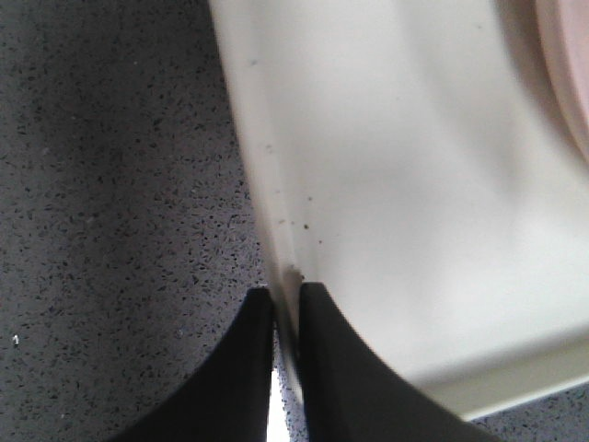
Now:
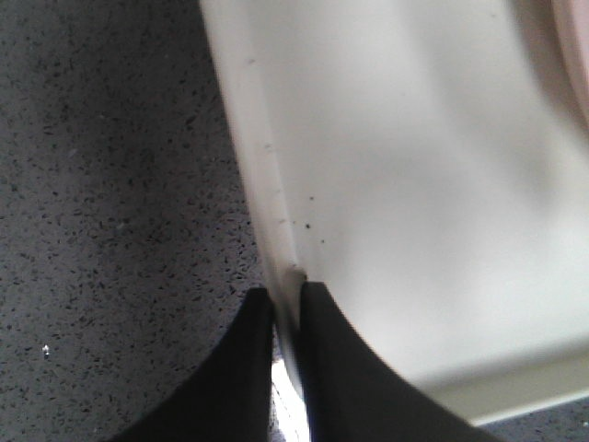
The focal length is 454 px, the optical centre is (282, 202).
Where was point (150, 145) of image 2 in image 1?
[119, 144]
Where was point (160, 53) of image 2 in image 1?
[129, 60]
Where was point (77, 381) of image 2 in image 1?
[46, 369]
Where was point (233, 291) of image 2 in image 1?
[196, 281]
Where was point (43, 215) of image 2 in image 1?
[15, 210]
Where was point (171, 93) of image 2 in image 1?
[139, 97]
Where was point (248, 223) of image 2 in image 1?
[212, 217]
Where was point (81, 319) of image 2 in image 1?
[50, 309]
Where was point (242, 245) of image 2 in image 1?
[205, 238]
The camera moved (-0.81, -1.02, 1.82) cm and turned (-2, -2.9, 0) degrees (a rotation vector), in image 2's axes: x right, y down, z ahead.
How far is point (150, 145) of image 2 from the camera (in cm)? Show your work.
Same point in image 1: (119, 144)
Lens distortion: small
Without the rotation = (119, 144) rotated by (2, 2.9, 0) degrees = (144, 129)
Shift in y = 129 - 145 = -16 px
Pixels from centre = 129 - 202 = -73 px
Depth = (focal length · move down - pixels from centre · move ahead) / shift = (454 · (-1.02) - (-73) · 1.82) / (-16) = (-463.08 - (-132.86)) / (-16) = -330.22 / (-16) = 20.6 cm
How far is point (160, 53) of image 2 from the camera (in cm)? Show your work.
Same point in image 1: (129, 60)
Lens distortion: small
Without the rotation = (129, 60) rotated by (2, 2.9, 0) degrees = (153, 45)
Shift in y = 45 - 53 = -8 px, too small to triangulate
Depth by eye ≈ 20.7 cm
